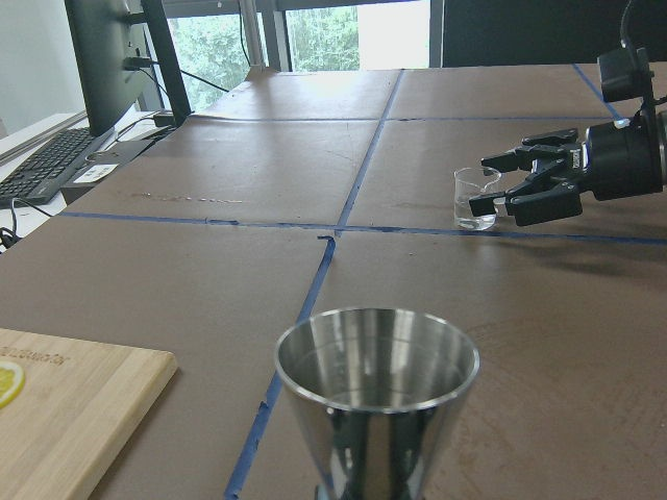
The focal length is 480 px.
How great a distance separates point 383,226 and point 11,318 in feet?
1.310

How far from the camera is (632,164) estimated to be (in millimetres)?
437

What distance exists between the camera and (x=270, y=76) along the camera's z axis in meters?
1.265

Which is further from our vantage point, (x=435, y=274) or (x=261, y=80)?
(x=261, y=80)

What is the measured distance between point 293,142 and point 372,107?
22.1 cm

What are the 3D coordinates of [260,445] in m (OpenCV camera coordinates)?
(-0.051, 0.133, 0.334)

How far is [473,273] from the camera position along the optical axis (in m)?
0.480

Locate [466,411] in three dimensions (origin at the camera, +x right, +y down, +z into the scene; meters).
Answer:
(0.094, 0.113, 0.344)

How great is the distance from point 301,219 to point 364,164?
18.1 cm

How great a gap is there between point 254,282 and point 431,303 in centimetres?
17.9

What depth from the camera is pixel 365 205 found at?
0.620 meters

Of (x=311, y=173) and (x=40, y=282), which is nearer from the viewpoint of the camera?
(x=40, y=282)

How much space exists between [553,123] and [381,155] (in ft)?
1.009

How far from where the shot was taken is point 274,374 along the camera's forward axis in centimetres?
38.8

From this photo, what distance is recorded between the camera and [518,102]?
3.018ft

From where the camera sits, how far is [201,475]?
1.042 feet

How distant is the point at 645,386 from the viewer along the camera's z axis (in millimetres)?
350

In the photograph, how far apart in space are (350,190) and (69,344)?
38.8 cm

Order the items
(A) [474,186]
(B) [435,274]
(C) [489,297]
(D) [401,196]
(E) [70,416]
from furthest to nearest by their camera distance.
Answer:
(D) [401,196] → (A) [474,186] → (B) [435,274] → (C) [489,297] → (E) [70,416]

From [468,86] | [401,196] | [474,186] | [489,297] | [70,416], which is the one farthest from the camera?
[468,86]

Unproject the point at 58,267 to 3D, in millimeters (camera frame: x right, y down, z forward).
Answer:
(-312, 16, 549)

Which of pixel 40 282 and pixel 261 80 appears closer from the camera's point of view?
pixel 40 282

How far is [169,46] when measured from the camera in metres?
1.006
